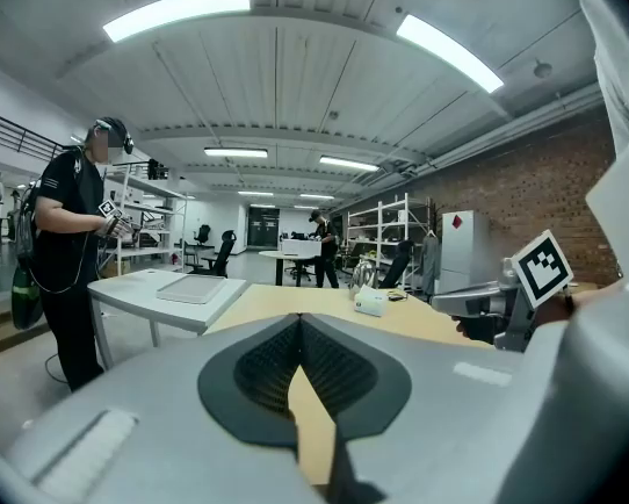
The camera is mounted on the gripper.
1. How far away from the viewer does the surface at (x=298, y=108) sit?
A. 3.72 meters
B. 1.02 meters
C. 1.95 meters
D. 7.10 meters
C. 1.95 meters
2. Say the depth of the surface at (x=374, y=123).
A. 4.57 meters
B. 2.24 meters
B. 2.24 meters
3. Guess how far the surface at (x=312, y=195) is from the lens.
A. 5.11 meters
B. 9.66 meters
A. 5.11 meters
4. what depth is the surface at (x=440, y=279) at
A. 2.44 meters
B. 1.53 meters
A. 2.44 meters
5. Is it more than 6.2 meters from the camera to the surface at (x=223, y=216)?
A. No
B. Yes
A. No
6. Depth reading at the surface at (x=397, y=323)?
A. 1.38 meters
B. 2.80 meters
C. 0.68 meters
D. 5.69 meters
C. 0.68 meters
